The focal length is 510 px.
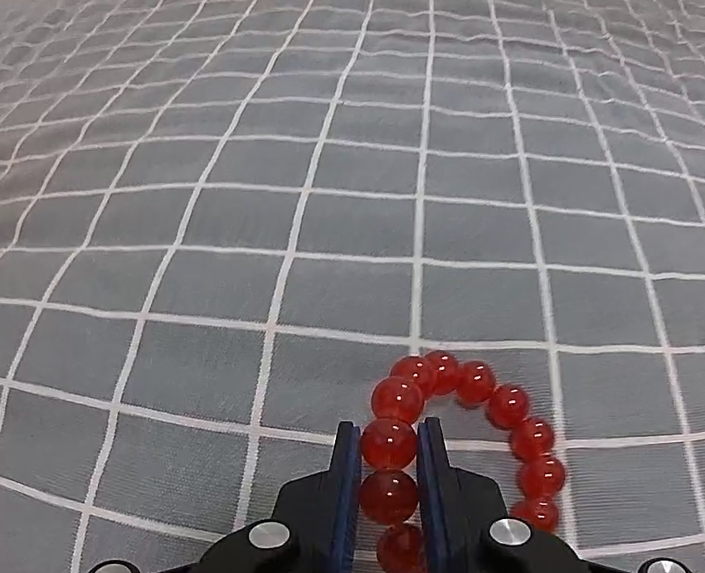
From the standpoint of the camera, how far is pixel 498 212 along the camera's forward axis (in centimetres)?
21.3

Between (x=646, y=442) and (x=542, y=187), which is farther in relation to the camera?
(x=542, y=187)

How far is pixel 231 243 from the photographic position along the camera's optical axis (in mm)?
201

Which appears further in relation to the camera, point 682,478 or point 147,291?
point 147,291

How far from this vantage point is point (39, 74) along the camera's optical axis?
1.096ft

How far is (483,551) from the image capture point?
0.228 feet

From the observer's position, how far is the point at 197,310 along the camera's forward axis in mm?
181

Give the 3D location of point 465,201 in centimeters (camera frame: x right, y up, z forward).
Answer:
(4.9, 3.8, 21.7)

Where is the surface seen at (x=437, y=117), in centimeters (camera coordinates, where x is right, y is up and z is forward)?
(4.4, 9.0, 25.8)

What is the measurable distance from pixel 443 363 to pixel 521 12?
340 millimetres

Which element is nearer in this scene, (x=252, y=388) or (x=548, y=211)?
(x=252, y=388)

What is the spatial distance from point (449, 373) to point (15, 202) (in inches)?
9.46

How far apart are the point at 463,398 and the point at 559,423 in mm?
33

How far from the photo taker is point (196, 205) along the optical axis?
0.22 m

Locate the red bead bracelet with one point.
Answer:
[507,409]

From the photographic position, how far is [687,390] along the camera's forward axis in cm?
15.5

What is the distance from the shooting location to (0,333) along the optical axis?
17.4 cm

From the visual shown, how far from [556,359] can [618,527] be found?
63 mm
